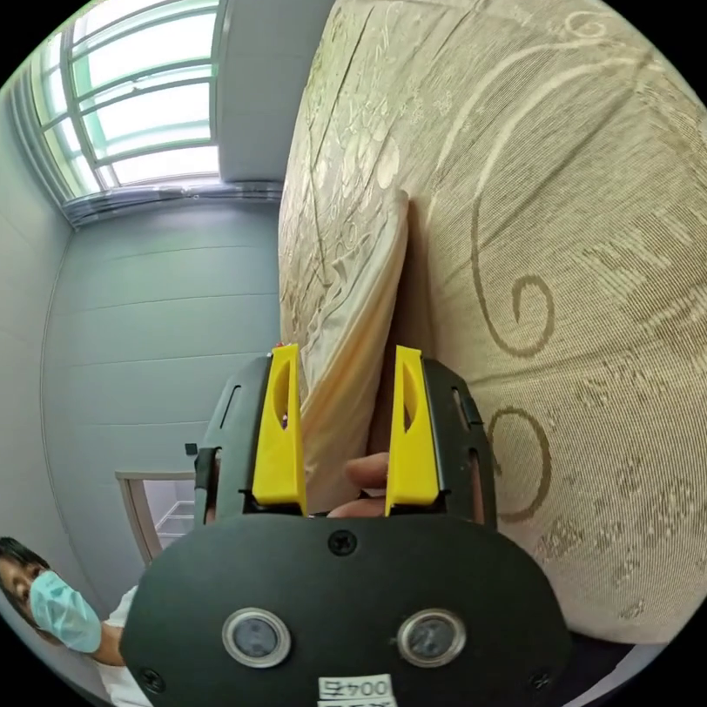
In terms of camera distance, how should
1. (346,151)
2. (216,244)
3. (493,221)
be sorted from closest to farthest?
(493,221) → (346,151) → (216,244)

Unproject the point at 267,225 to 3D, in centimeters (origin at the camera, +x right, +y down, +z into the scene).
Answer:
(-95.6, -143.5, 241.6)

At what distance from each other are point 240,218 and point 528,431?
3017 mm

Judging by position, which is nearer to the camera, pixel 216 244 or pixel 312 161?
pixel 312 161

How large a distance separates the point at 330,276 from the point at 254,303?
77.24 inches

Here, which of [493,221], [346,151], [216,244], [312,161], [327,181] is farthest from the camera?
[216,244]

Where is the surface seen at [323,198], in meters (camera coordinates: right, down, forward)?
(-0.083, -0.435, 0.599)

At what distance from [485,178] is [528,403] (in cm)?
17.8

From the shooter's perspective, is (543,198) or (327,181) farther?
(327,181)

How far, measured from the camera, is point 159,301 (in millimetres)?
1861

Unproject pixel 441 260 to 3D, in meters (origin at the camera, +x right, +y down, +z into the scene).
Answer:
(0.086, -0.091, 0.220)

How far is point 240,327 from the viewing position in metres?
2.169

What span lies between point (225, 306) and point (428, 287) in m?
2.339

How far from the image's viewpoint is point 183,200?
79.88 inches

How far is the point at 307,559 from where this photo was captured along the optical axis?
0.132ft

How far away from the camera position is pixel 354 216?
0.402 metres

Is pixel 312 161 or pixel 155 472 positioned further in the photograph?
pixel 155 472

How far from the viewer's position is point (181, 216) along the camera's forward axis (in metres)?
2.033

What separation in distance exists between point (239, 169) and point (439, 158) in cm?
273.1

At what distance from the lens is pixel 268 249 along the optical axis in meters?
2.381

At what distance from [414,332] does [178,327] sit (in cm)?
237.9

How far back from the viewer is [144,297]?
1.799m

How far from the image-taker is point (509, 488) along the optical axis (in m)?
0.142
